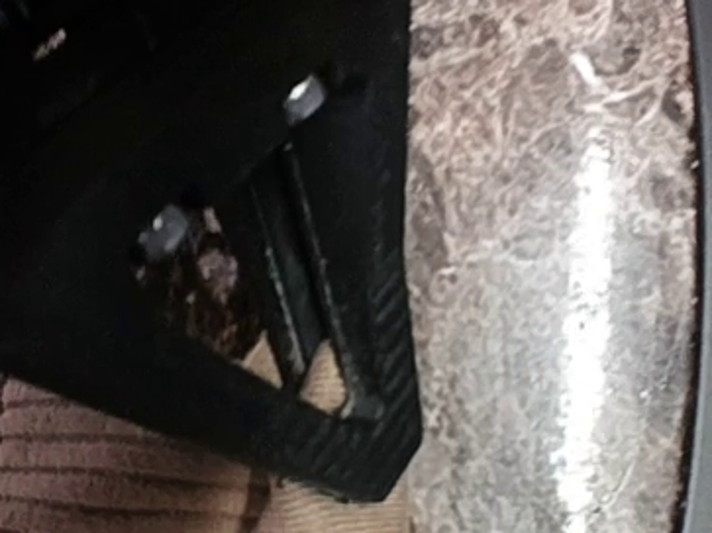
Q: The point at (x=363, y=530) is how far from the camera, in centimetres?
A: 9.8 centimetres.
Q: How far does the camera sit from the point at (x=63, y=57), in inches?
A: 1.8 inches.
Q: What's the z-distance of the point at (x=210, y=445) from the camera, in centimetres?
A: 7.0 centimetres.
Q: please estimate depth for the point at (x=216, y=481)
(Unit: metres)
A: 0.110 metres.
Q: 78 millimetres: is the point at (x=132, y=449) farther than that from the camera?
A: Yes.
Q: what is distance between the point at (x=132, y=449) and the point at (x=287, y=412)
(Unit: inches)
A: 1.8 inches.
